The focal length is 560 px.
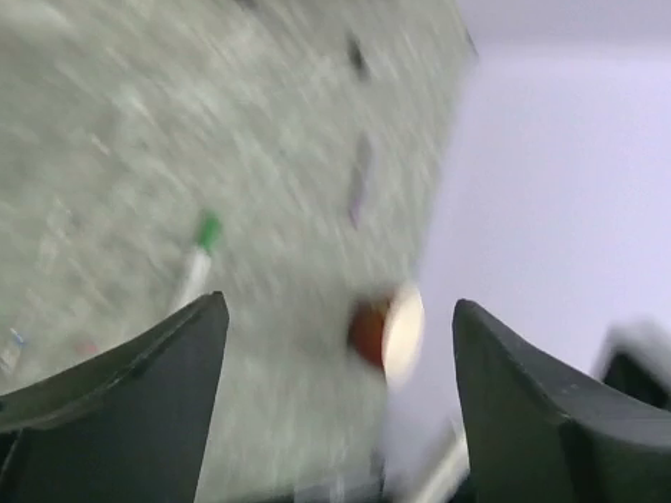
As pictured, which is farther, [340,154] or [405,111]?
[405,111]

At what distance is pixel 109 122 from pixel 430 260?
63.5 centimetres

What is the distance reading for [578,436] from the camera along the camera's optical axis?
0.063 m

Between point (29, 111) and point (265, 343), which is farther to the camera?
point (265, 343)

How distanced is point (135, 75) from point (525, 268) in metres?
0.647

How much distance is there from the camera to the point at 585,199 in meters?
0.823

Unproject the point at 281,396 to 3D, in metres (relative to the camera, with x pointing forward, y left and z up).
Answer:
(0.582, 0.055, -0.149)

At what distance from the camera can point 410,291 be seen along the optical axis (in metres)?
0.706

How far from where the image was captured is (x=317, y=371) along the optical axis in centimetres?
64.2

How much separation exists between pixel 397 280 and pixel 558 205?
0.903 ft

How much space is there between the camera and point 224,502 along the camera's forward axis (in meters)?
0.524

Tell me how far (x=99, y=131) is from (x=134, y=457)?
11.77 inches

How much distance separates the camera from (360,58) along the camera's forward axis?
0.614 m

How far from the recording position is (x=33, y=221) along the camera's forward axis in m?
0.323

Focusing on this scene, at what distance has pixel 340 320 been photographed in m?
0.672

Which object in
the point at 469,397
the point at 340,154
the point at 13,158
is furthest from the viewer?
the point at 340,154

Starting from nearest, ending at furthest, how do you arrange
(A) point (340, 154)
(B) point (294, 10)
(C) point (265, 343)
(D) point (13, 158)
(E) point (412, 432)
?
(D) point (13, 158) < (B) point (294, 10) < (C) point (265, 343) < (A) point (340, 154) < (E) point (412, 432)

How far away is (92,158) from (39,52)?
66 mm

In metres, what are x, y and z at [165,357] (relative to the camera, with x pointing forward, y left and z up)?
(0.109, 0.032, -0.020)

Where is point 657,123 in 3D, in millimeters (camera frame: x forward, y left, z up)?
(802, -477, 189)

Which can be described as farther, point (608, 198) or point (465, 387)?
point (608, 198)

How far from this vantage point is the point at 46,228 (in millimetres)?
330

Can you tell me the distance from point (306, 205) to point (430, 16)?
0.376 metres
